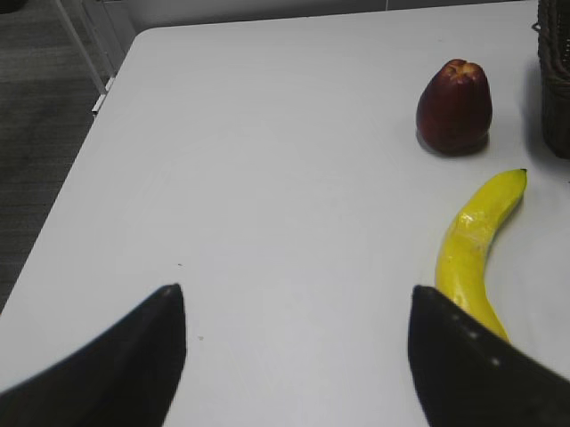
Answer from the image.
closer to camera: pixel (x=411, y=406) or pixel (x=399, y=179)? Between pixel (x=411, y=406) and pixel (x=399, y=179), the one more in the foreground is pixel (x=411, y=406).
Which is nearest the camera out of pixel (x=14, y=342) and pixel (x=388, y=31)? Pixel (x=14, y=342) and pixel (x=388, y=31) differ in depth, and the closer of them is pixel (x=14, y=342).
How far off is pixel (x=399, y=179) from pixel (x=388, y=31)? Taking depth into account, pixel (x=388, y=31) and pixel (x=399, y=179) are 10.3 inches apart.
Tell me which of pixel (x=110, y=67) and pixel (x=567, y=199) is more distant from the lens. Comparing pixel (x=110, y=67) with pixel (x=567, y=199), the object at greater depth is pixel (x=110, y=67).
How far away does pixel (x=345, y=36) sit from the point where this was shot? The picture puts pixel (x=345, y=36) at a depth of 23.7 inches.
